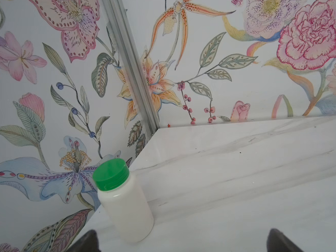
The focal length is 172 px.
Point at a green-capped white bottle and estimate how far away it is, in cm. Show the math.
Position in the image: (123, 205)
Edge pixels: (104, 162), (143, 239)
Span in the image = √((143 - 104)² + (239 - 162)²) = 86 px
Physical span ≈ 11.3 cm
Distance from the camera = focal length · physical span / span in the image = 172 · 11.3 / 86 = 22.6 cm
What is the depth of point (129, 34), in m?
0.452
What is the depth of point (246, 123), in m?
0.438
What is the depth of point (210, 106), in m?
0.505
